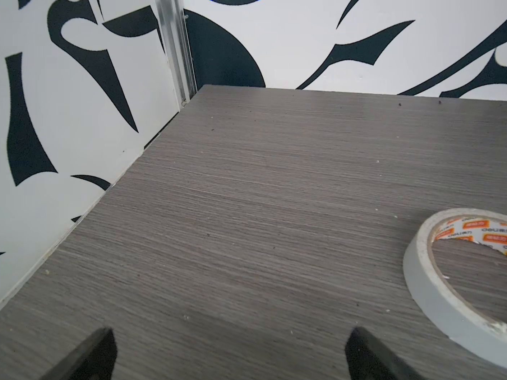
Question: How far would the fingers have to move in a straight line to touch the tape roll?
Answer: 14.6 cm

